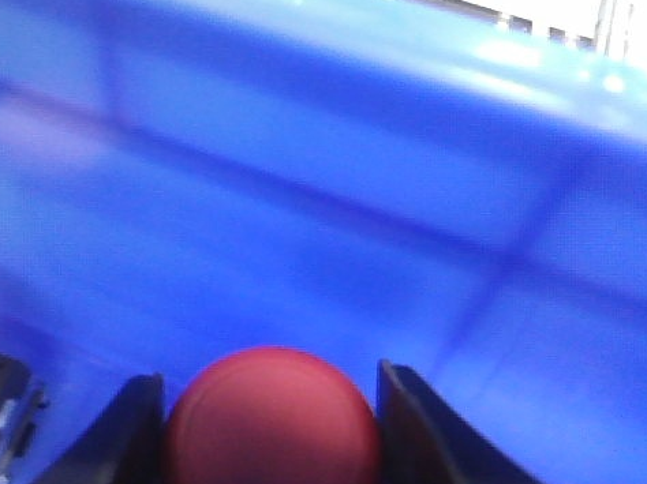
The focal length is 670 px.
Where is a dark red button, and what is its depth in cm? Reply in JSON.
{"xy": [272, 465], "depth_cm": 9.5}
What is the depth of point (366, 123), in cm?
9.6
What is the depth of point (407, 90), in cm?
9.0
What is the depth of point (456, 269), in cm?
11.4
